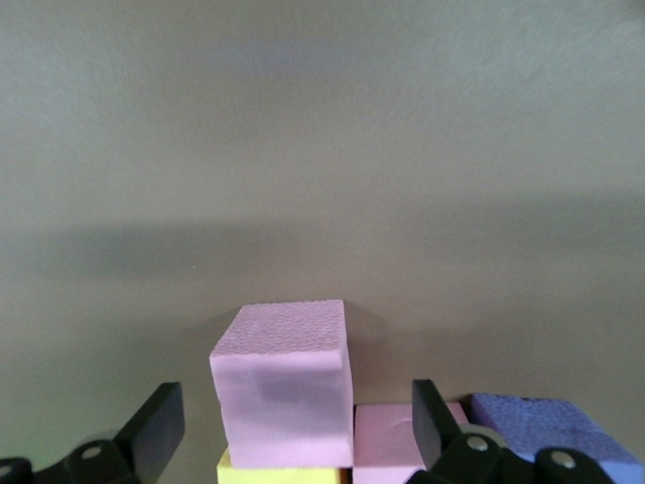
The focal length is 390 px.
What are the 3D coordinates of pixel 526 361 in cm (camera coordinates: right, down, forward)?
(11.8, 6.9, 22.7)

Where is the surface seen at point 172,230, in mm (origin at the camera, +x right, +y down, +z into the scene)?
(-88, -8, 224)

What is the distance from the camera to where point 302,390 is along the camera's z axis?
0.562 feet

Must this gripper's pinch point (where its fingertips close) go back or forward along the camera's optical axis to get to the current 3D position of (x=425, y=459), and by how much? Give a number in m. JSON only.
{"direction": "back", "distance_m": 0.034}

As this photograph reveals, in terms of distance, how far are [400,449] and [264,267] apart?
0.393 ft

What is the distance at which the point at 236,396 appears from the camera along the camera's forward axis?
0.575 ft

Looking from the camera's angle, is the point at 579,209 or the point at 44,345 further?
the point at 44,345

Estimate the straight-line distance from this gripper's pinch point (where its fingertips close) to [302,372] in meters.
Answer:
0.007

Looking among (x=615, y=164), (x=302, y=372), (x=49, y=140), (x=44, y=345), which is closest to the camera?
(x=302, y=372)

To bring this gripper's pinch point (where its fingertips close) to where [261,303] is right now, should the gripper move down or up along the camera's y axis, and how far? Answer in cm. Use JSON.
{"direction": "up", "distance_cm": 2.5}

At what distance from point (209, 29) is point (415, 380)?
0.19 m

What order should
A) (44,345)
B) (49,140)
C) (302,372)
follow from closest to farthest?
(302,372), (49,140), (44,345)

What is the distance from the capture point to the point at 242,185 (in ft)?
0.70

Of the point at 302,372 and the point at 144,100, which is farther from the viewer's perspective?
the point at 144,100

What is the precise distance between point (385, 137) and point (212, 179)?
0.10 metres

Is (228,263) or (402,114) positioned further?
(228,263)

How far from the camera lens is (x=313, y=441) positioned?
178mm

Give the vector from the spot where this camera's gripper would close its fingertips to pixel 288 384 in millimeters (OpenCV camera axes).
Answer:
(-5, 2, 7)

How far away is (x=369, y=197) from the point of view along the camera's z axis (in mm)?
210

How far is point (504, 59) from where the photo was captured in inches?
7.45

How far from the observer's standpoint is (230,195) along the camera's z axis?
8.51 inches

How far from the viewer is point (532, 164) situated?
7.88 inches

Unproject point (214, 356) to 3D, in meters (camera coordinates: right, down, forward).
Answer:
(-0.049, 0.050, 0.172)

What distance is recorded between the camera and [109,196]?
0.22 m

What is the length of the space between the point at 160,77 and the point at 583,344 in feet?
0.91

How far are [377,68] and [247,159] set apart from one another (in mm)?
82
